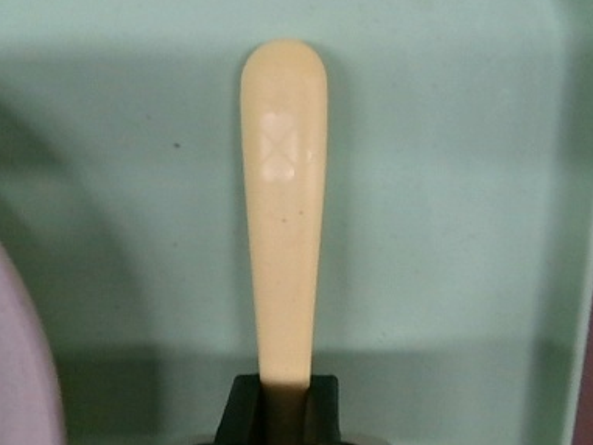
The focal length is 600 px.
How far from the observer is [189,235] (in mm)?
159

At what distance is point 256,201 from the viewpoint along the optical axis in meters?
0.141

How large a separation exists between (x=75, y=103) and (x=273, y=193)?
0.185ft

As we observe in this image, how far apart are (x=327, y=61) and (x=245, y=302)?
6.7 cm

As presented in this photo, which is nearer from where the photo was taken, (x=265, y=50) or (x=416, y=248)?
(x=265, y=50)

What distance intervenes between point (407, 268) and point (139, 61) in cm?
8.7

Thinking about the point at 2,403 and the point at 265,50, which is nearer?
the point at 265,50

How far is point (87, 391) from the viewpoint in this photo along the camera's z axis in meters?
0.169

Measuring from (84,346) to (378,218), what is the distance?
0.086 m

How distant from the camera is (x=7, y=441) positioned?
0.169 meters

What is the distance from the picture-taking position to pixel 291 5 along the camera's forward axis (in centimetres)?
14.5

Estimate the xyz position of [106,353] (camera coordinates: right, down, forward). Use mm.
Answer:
(-51, 35, 167)

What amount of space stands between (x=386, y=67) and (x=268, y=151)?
38 mm

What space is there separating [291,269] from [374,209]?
0.029 meters

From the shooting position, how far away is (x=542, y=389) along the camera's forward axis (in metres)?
0.166

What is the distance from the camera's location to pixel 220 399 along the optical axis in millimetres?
169

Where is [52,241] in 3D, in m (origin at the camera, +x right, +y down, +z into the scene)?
(-0.063, 0.005, 0.160)

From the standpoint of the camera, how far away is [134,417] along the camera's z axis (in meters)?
0.171

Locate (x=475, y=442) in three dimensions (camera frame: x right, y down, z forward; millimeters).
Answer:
(51, 62, 171)

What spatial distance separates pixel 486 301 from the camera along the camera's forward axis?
0.162m

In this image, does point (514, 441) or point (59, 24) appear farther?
point (514, 441)
